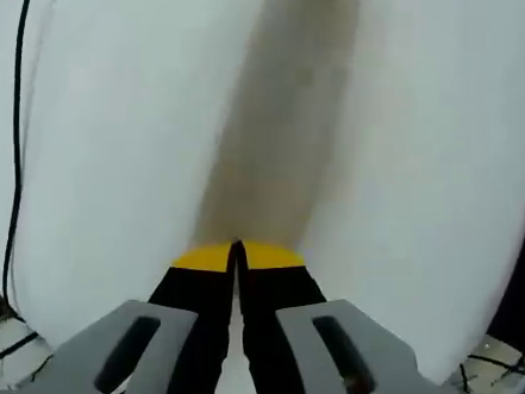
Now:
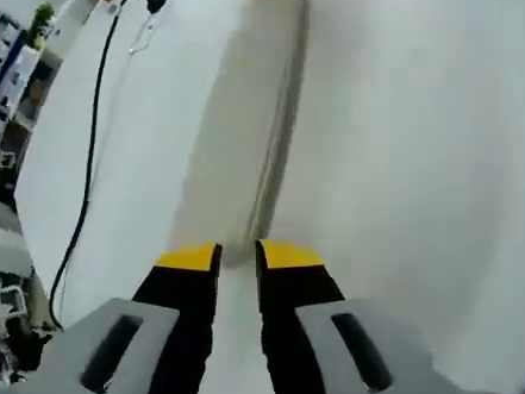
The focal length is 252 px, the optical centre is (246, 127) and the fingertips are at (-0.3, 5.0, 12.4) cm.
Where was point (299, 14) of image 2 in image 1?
[354, 11]
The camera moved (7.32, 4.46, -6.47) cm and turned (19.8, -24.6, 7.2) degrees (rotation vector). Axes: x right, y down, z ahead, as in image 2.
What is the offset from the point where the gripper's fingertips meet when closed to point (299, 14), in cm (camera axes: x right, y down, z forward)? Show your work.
Same point in image 1: (354, 11)
Lens distortion: large, but it has little effect on this depth
With the camera's turn undone = (354, 11) rotated by (-19.8, 24.6, -7.2) degrees = (481, 64)
Disparity in x = 481 - 299 = 182 px
Pixels from centre = 481 - 246 = 235 px
Depth = (focal length * move right - pixels from centre * move ahead) / disparity = (252 * 7.32 - 235 * (-6.47)) / 182 = (1844.64 - (-1520.45)) / 182 = 3365.09 / 182 = 18.5 cm
Right of the camera ~ 4.3 cm
Down from the camera ~ -9.1 cm
From the fingertips = (right, down, depth) - fingertips = (4.3, -9.1, 18.5) - (-0.3, 5.0, 12.4) = (4.6, -14.1, 6.1) cm
Would closing now pinch that exact spot? no
